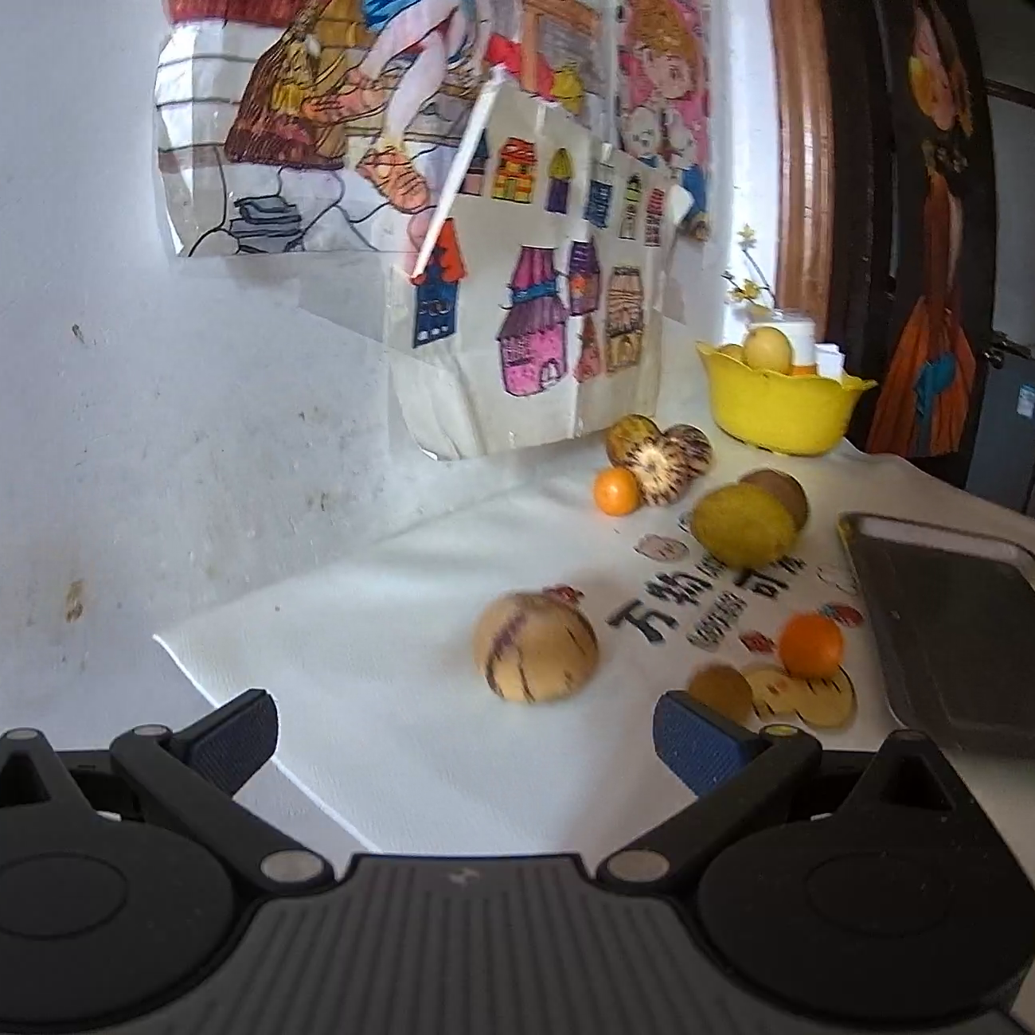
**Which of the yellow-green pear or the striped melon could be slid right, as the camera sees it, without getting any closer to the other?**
The yellow-green pear.

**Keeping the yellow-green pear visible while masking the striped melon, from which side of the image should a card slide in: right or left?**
Left.

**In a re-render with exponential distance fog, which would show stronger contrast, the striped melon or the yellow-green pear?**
The striped melon.

